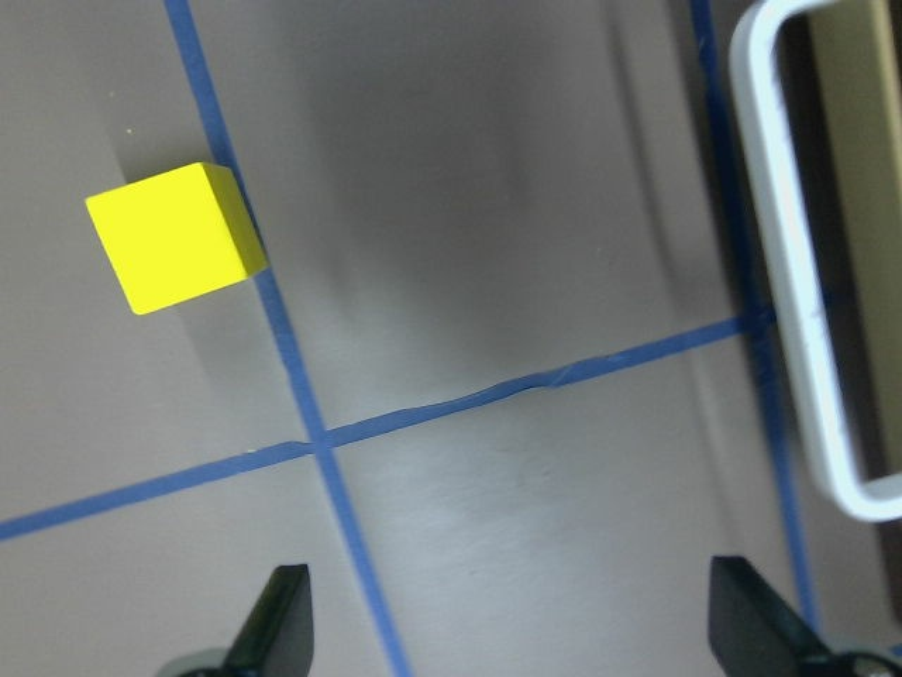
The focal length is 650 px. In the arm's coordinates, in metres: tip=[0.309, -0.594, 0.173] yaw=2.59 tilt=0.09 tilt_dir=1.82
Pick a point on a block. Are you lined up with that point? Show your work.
Block: at (176, 233)
Going straight down, the gripper lands at: (460, 397)
Error right in the picture ≈ -0.119 m
Error up in the picture ≈ 0.085 m
Picture right, in the arm's axes = (cos(yaw), sin(yaw)) = (cos(2.59), sin(2.59)) = (-0.852, 0.524)
Picture up, in the arm's axes = (-sin(yaw), cos(yaw)) = (-0.524, -0.852)
Move = error right * picture right + error up * picture up = -0.119 * (-0.852, 0.524) + 0.085 * (-0.524, -0.852) = (0.057, -0.135) m
New position = tip + move = (0.309, -0.594) + (0.057, -0.135) = (0.366, -0.729) m
Distance to move = sqrt(0.057^2 + (-0.135)^2) = 0.147 m
Lined up (within 0.02 m)? 0.147 >= 0.02, so no
